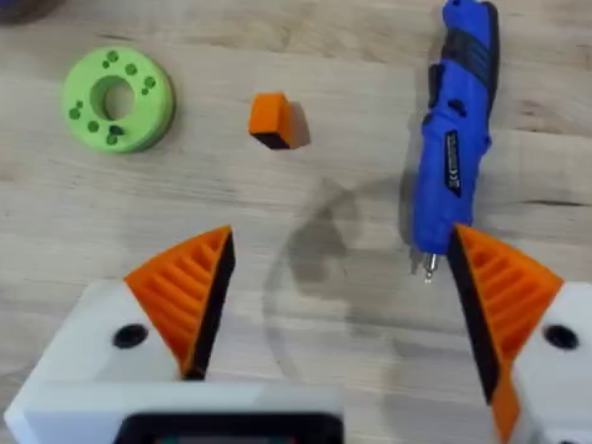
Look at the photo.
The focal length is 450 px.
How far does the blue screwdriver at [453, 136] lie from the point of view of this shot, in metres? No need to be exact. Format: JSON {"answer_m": 0.34}
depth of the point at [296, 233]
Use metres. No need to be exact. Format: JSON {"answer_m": 0.40}
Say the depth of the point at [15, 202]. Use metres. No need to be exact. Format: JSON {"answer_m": 0.42}
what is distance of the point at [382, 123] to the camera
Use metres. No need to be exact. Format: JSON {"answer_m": 0.38}
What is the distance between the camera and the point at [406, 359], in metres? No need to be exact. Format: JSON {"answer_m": 0.39}
